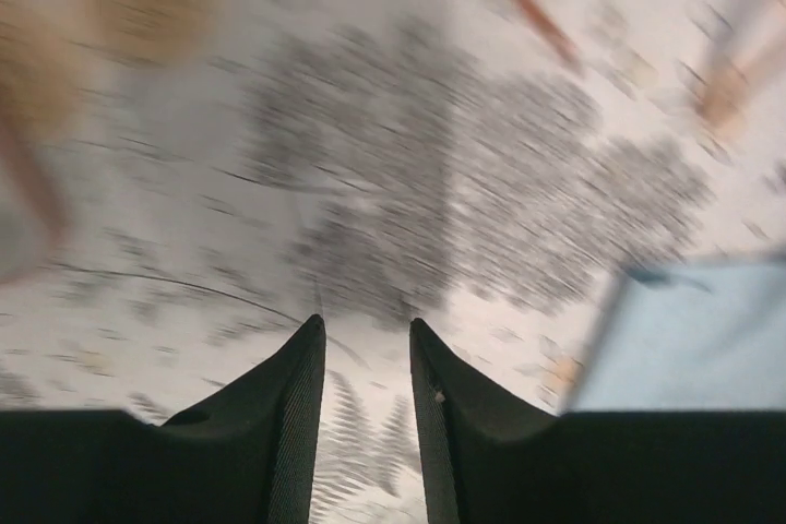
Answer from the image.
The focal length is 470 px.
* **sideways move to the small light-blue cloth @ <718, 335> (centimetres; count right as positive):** 12.0
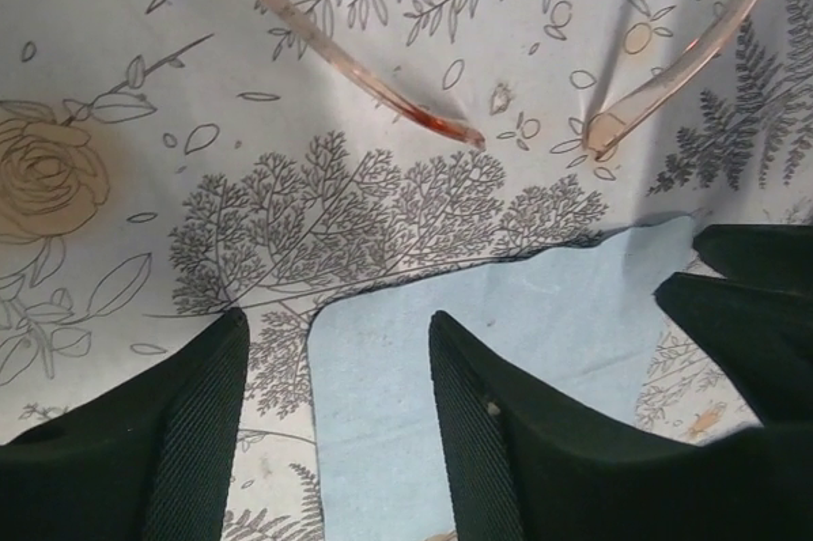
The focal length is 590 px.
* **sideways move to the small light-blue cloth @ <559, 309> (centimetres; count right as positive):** 7.3
